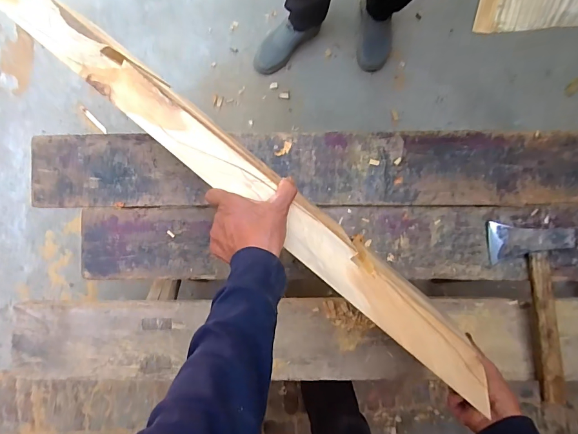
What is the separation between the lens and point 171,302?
75.1 cm

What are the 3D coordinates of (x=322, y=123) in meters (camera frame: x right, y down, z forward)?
(0.105, -0.318, 1.317)

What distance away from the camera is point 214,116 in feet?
4.313

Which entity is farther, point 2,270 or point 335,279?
point 2,270

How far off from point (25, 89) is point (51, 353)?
41.27 inches

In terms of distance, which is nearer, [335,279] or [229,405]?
[229,405]

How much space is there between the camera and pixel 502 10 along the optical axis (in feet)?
1.280

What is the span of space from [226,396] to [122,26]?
1.437 m

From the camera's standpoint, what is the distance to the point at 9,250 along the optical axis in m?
1.192

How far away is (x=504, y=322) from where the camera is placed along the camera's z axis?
81.3cm

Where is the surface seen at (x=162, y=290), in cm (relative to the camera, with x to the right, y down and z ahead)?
(-30.4, 17.5, 83.3)

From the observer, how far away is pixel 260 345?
368 mm

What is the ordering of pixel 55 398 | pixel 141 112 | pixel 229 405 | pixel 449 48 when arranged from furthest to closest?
1. pixel 449 48
2. pixel 55 398
3. pixel 141 112
4. pixel 229 405

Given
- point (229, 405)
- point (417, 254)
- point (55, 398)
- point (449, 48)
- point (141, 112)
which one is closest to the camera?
point (229, 405)

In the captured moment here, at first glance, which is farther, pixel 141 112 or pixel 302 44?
pixel 302 44

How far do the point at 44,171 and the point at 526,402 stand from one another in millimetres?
1603

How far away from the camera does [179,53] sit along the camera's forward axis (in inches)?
52.16

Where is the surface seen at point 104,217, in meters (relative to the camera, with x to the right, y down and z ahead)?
(-0.380, 0.001, 0.712)

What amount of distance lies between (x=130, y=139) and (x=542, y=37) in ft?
5.116

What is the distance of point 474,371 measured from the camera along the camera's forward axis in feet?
1.634

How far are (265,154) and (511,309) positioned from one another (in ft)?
1.970

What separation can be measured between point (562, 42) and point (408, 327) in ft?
5.037

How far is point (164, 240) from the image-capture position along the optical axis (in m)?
0.719
